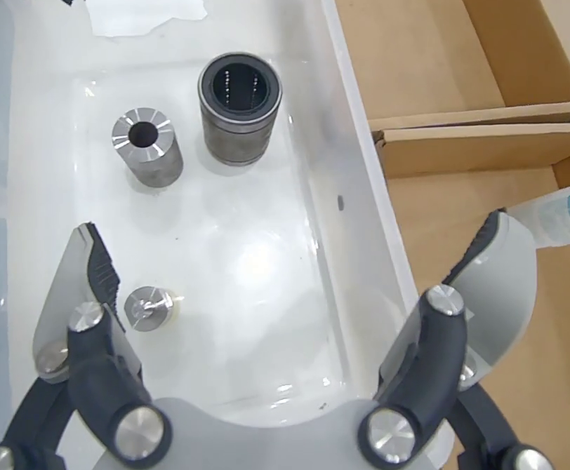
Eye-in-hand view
Input: is the point at (452,311) nearer to camera compared to the point at (4,68)
Output: yes
Input: What depth does the camera see the point at (258,324) at, in inches? A rough figure will do.
Output: around 10 inches
Input: Which sits in front relative to the camera, the point at (188,103) or the point at (373,207)?
Output: the point at (373,207)
Input: More than 20 inches between the camera and the point at (79,125)?
Output: no
